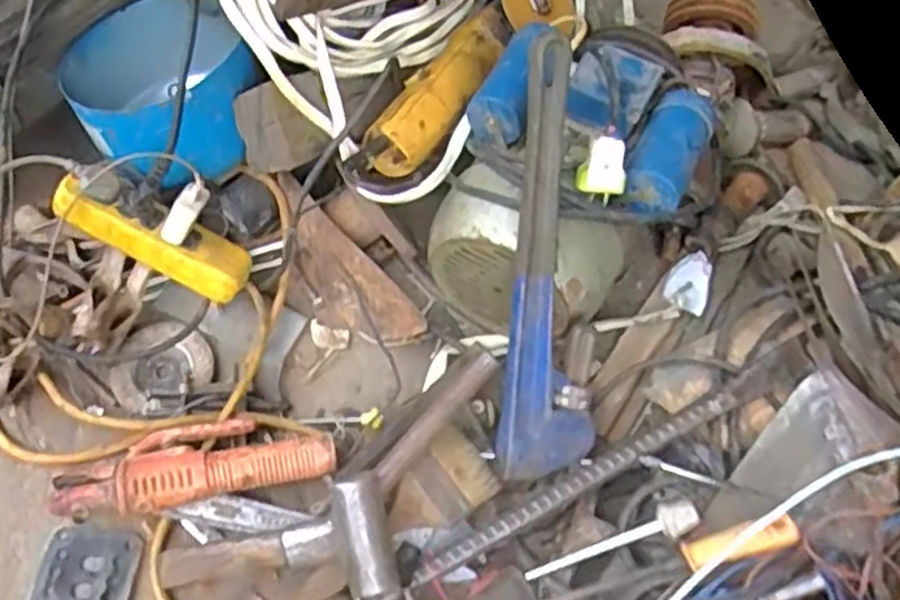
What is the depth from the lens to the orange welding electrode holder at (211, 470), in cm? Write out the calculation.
Opposite edges: (49, 502), (332, 438)
True size across the view ≈ 24.5 cm
Size in the image = √((332 - 49)² + (502 - 438)²) = 290 px
Focal length ≈ 820 px
Distance from the camera = focal length × true size / size in the image = 820 × 24.5 / 290 = 69.3 cm
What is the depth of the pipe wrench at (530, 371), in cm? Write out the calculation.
Opposite edges: (544, 31), (544, 476)
True size across the view ≈ 36.2 cm
Size in the image = 476 - 31 = 445 px
Distance from the camera = focal length × true size / size in the image = 820 × 36.2 / 445 = 66.7 cm
